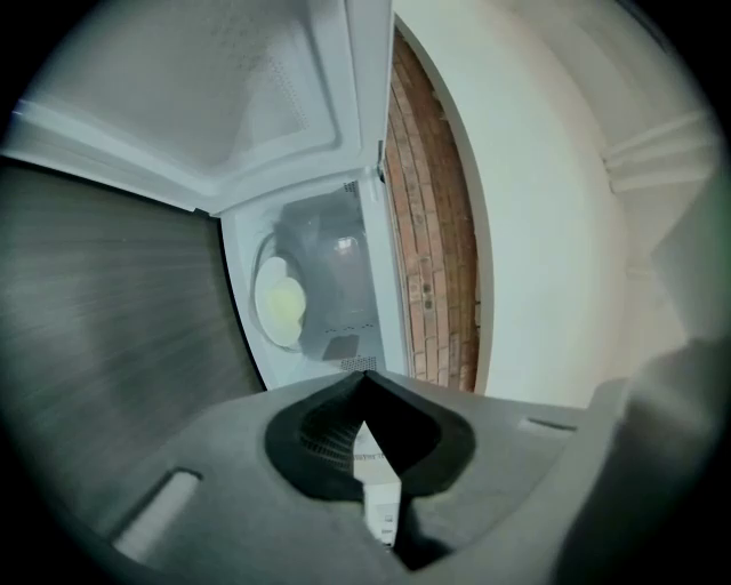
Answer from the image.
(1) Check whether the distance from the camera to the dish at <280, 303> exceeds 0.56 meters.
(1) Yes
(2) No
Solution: (2)
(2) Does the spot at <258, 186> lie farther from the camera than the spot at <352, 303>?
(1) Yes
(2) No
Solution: (2)
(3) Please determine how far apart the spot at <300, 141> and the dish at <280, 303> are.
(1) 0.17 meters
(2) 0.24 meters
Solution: (2)
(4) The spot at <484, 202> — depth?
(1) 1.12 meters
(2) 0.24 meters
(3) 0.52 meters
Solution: (3)
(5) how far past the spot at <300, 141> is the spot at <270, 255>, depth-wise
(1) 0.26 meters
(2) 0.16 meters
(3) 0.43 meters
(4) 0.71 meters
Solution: (2)
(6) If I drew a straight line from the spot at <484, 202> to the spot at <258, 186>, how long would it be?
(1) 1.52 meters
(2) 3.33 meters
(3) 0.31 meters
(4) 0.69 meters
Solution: (4)
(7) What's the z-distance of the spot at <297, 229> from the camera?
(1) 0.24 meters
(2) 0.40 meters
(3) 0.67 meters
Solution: (2)
